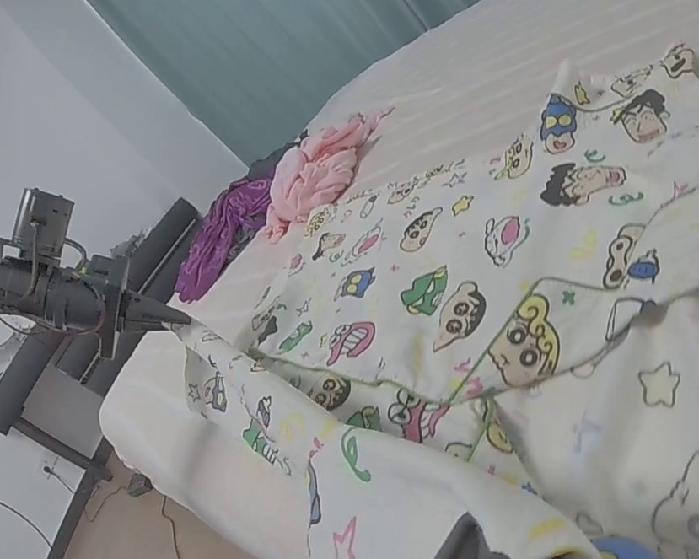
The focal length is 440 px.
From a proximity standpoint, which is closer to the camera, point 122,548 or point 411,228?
point 411,228

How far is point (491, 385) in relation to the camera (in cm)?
21.6

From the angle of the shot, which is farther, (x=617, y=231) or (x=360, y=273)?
(x=360, y=273)

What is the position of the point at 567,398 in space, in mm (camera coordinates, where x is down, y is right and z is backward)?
(53, 93, -170)

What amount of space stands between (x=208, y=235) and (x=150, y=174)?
2.09m

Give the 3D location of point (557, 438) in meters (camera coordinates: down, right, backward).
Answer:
(0.067, 0.084, -0.161)

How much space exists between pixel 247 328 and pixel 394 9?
5.349 ft

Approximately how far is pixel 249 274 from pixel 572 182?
23.41 inches

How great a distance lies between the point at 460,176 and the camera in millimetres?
410

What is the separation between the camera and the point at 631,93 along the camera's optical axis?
0.27 meters

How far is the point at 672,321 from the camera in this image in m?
0.15

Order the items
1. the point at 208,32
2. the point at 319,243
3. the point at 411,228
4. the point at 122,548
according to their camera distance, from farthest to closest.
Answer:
the point at 208,32 > the point at 122,548 > the point at 319,243 > the point at 411,228

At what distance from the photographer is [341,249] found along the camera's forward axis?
1.681ft

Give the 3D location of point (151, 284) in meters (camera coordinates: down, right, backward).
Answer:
(0.028, -1.209, -2.683)

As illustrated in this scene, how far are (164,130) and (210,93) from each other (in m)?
0.40

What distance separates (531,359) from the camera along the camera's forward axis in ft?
0.67

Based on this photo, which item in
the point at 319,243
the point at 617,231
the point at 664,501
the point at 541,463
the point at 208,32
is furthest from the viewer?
the point at 208,32

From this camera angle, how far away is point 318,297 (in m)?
0.47

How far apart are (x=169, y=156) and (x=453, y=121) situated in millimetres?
2630

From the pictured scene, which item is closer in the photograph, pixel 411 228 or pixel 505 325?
pixel 505 325

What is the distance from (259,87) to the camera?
235.7cm

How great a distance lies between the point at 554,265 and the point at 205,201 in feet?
9.61

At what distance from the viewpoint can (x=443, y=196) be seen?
41.2 centimetres
